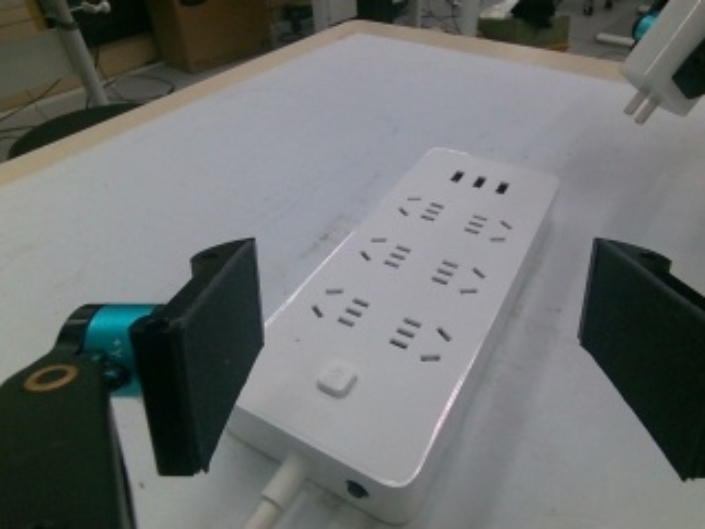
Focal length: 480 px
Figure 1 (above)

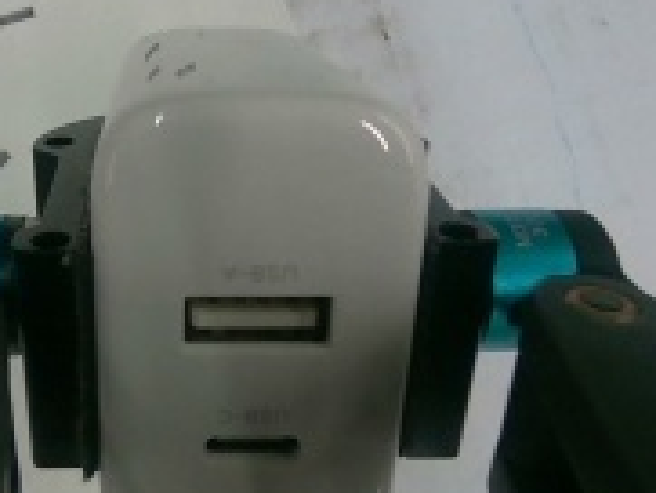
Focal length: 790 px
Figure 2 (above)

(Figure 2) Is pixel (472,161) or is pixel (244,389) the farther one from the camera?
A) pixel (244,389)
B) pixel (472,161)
B
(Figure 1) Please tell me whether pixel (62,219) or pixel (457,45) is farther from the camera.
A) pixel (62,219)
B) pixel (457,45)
B
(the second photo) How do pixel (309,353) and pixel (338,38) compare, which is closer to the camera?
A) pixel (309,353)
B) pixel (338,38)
A
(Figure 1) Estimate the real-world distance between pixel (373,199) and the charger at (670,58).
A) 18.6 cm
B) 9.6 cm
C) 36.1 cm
A
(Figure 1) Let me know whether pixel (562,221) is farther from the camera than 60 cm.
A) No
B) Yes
A
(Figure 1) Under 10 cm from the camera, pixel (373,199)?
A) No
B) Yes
A
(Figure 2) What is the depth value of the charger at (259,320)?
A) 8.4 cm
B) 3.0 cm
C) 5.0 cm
A
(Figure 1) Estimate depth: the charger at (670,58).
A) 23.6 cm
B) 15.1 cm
A
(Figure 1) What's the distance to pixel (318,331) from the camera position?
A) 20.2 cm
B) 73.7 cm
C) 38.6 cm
A
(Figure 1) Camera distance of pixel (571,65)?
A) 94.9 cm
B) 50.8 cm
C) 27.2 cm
B
